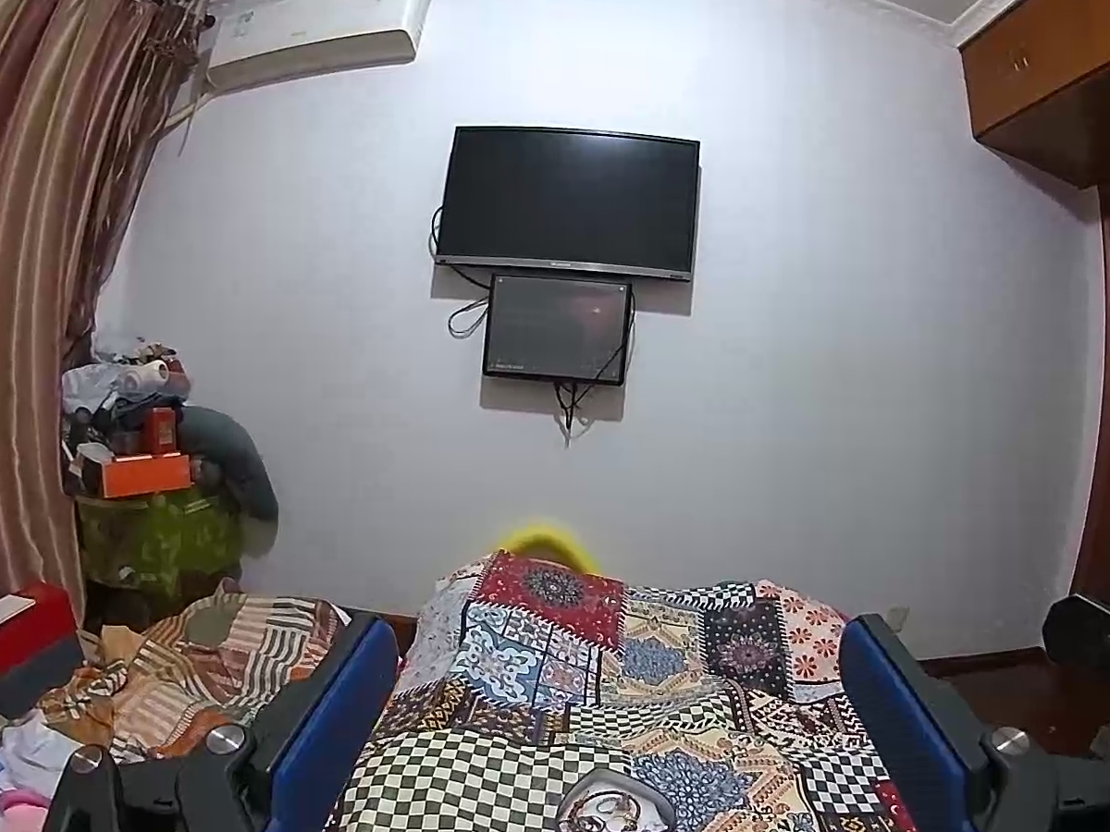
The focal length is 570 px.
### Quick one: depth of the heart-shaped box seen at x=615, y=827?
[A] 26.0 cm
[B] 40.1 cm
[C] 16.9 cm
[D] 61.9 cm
B

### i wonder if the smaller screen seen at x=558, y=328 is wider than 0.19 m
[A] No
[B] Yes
B

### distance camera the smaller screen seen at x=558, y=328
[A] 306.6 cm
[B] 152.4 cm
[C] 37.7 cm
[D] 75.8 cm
B

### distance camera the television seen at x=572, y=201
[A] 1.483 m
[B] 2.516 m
A

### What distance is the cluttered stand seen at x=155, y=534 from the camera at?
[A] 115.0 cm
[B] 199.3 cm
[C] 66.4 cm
A

